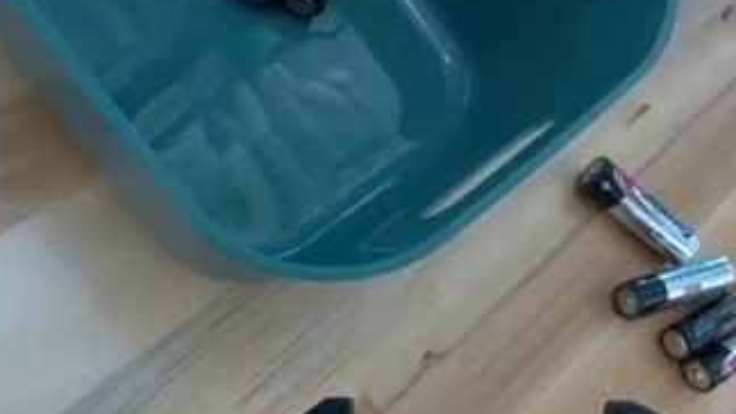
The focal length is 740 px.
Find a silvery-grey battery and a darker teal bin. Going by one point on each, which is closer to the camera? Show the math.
Silvery-grey battery: at (607, 187), depth: about 25.4 cm
Darker teal bin: at (305, 146), depth: about 21.4 cm
Comparison: 21.4 < 25.4
Answer: darker teal bin
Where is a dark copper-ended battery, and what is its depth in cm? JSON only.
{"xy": [723, 315], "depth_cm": 26.6}
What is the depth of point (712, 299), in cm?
27.5
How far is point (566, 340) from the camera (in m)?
0.250
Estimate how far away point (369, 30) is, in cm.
22.8
